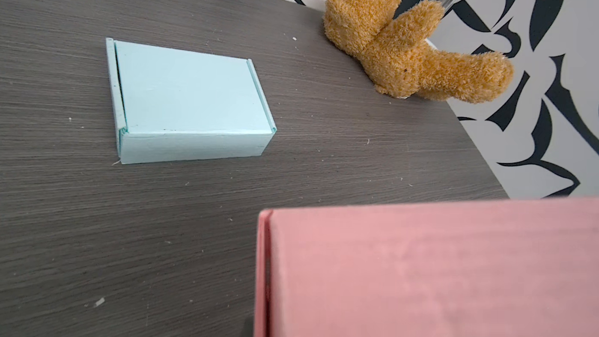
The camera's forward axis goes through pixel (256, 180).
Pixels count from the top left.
Prompt: With axes x right, y down, z forward, give the vector in centimetres that goes from the camera to the brown teddy bear.
Response: (23.2, -16.0, 47.9)

